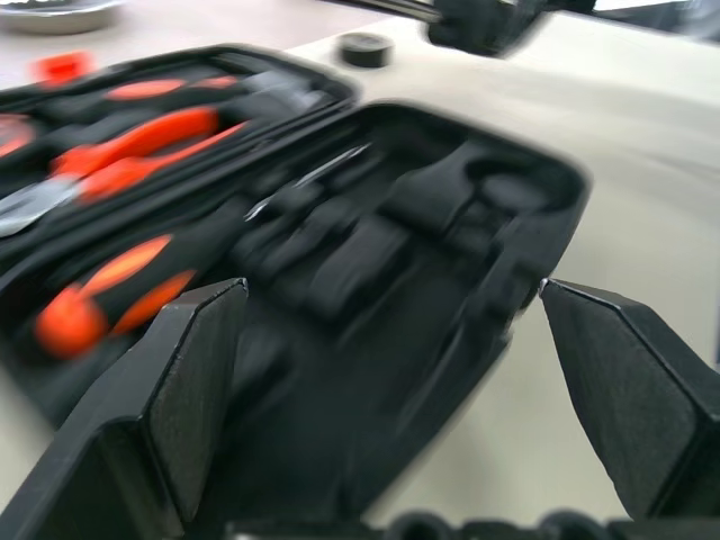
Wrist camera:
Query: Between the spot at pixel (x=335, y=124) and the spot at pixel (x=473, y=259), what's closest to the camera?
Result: the spot at pixel (x=473, y=259)
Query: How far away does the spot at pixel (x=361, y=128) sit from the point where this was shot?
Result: 27.2 cm
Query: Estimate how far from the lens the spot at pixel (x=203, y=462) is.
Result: 7.5 cm
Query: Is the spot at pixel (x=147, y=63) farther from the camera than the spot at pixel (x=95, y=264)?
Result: yes
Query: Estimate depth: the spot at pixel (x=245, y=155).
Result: 22.1 cm
